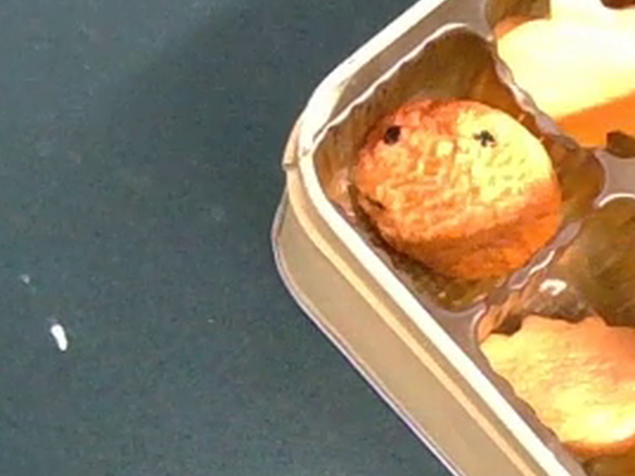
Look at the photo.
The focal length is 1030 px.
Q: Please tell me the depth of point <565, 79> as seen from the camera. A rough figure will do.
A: 8in.
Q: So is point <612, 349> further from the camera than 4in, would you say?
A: Yes.
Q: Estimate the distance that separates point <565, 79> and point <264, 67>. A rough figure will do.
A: 3in.
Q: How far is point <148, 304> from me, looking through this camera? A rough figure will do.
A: 9in.
